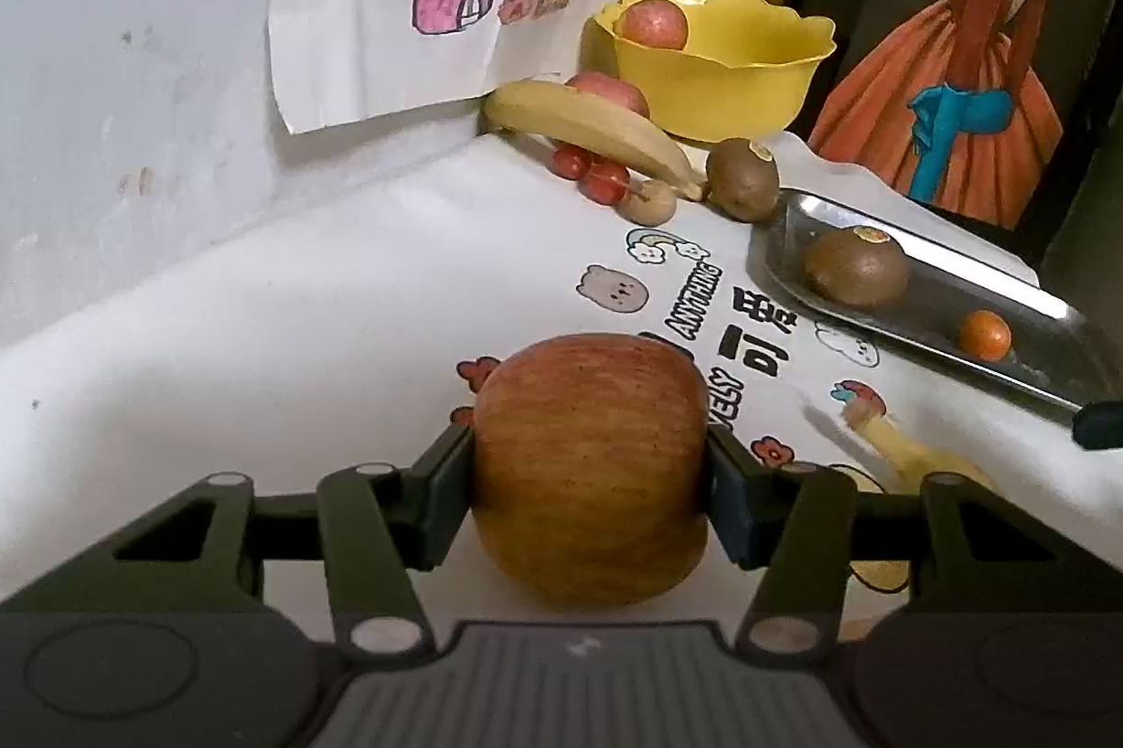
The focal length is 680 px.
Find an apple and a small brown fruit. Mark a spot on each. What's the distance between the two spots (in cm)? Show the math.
Apple: pixel (587, 425), depth ≈ 12.4 cm
Small brown fruit: pixel (851, 264), depth ≈ 34.2 cm
Offset in the image plane ≈ 14.5 cm
Depth offset = 34.2 − 12.4 = 21.8 cm
Straight-line distance = √(offset in the image plane² + depth offset²) = √(14.5² + 21.8²) = 26.2 cm
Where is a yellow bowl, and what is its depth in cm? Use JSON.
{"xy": [780, 42], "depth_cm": 63.1}
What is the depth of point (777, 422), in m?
0.263
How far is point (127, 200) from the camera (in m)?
0.194
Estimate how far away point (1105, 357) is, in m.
0.412
